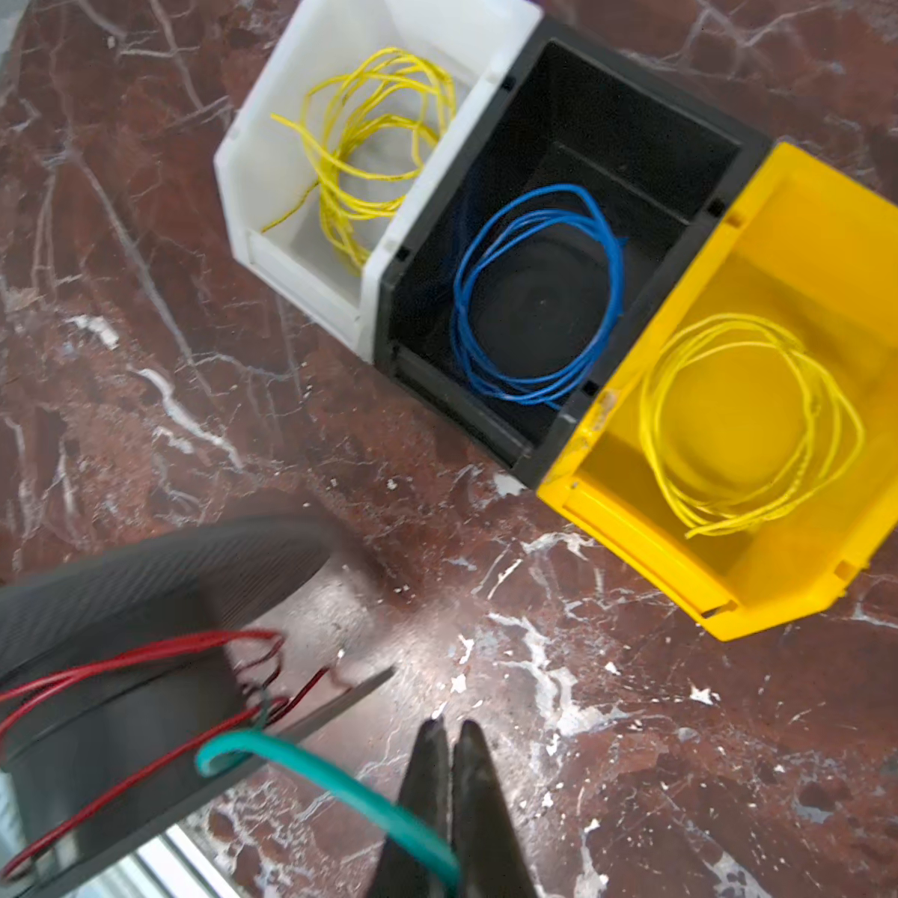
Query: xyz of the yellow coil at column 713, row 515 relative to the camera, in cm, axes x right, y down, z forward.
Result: 15.0, 3.3, 27.9
